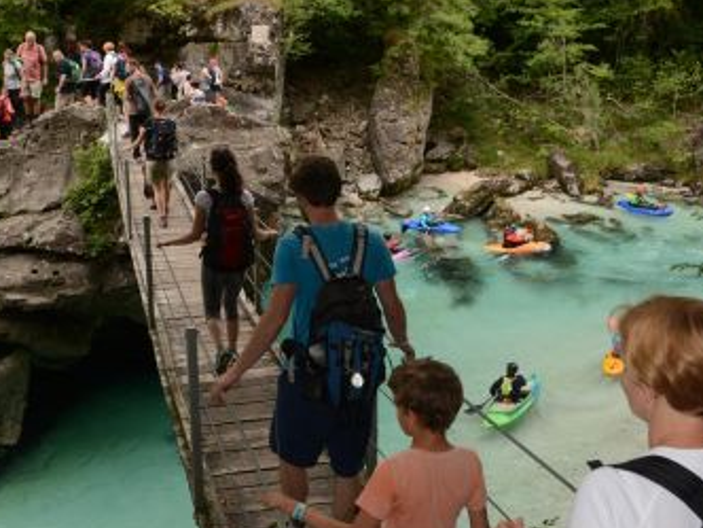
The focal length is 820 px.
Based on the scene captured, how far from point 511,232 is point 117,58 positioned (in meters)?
9.31

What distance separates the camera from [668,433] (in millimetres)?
1657

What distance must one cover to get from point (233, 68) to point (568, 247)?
344 inches

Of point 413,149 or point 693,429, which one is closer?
point 693,429

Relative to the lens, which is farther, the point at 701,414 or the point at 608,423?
the point at 608,423

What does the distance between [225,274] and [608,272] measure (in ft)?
46.4

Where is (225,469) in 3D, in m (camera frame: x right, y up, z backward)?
(-0.79, -1.28, -5.05)

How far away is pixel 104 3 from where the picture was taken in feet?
66.0

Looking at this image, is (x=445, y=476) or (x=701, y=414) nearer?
(x=701, y=414)

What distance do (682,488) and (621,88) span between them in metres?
25.5

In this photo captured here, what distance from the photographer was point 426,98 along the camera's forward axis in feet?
74.0

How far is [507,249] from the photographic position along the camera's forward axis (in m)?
18.4

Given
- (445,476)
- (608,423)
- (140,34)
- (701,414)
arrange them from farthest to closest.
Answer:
1. (140,34)
2. (608,423)
3. (445,476)
4. (701,414)

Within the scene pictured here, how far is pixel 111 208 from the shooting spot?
37.7 feet

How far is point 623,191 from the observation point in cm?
2299

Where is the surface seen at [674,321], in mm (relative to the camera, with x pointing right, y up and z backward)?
(598, -107, -1655)

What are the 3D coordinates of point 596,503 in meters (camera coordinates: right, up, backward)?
(0.44, -0.43, -1.57)

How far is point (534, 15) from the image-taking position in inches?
982

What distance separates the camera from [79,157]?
11894mm

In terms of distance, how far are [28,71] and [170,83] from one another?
369 cm

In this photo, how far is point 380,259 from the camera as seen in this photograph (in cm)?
339

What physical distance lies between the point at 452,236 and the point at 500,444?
7.66m

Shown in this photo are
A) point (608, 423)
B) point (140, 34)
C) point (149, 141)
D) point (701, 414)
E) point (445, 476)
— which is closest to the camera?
point (701, 414)
